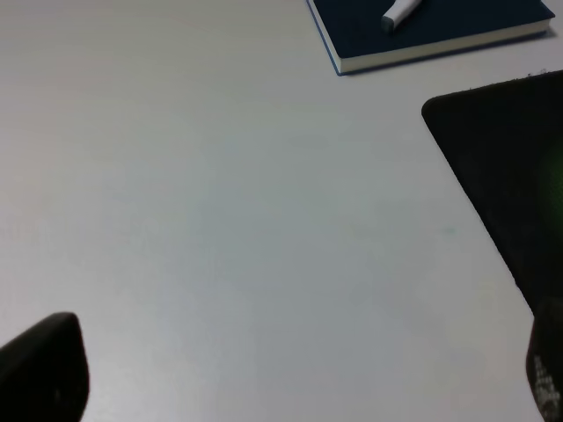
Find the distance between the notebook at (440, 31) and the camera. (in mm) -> around 507 millimeters
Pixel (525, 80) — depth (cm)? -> around 48.8 centimeters
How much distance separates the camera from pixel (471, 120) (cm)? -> around 46.5 centimeters
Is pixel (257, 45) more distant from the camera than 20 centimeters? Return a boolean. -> true
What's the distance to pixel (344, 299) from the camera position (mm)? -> around 384 millimeters
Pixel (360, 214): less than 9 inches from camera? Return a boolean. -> false
